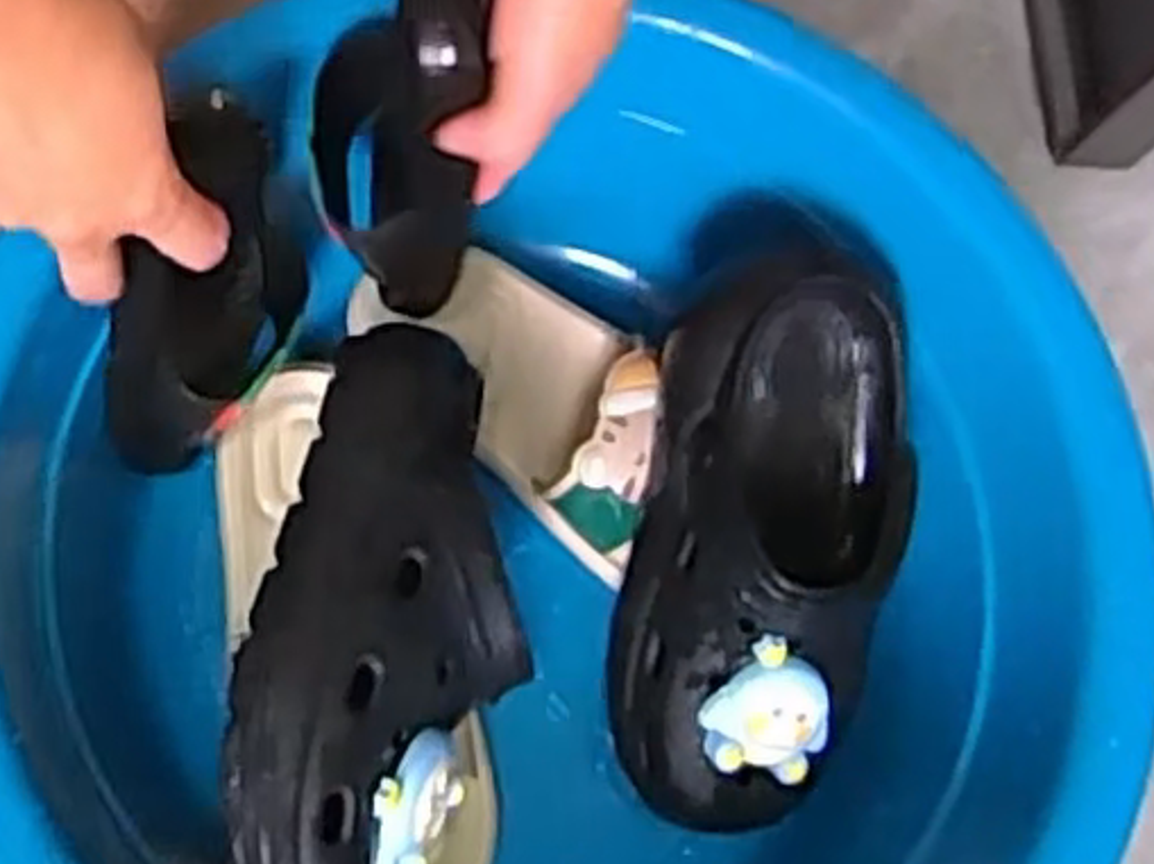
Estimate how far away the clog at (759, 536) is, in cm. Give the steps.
Edges: (822, 241), (711, 832)
Real span ≈ 25.2 cm
Apparent span = √((822 - 711)² + (832 - 241)²) = 601 px
Focal length ≈ 1470 px
Depth = focal length × real span / apparent span = 1470 × 25.2 / 601 = 61.6 cm
